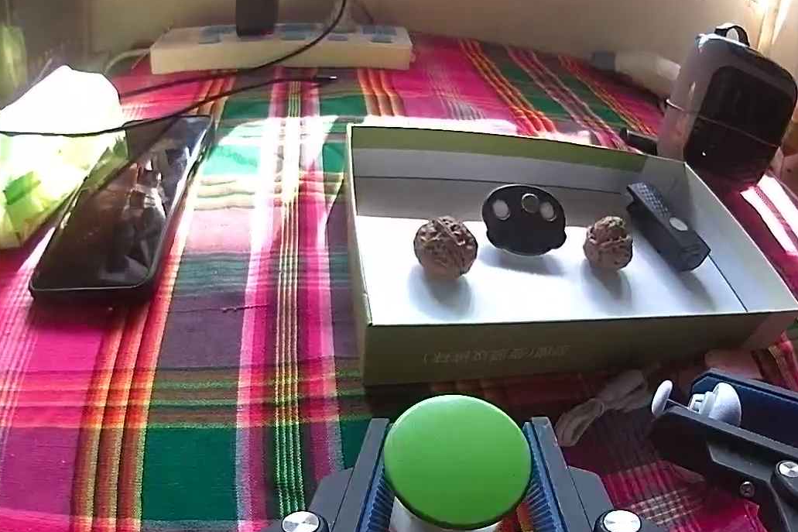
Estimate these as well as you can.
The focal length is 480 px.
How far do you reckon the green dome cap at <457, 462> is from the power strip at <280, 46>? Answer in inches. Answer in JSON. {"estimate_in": 16.2}
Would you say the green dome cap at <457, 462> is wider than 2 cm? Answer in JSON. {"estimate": true}
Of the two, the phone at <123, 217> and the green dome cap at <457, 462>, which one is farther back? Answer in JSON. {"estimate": "phone"}
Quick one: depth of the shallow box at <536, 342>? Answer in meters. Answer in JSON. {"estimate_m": 0.179}
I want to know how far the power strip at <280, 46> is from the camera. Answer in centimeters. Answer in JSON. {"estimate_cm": 36.4}
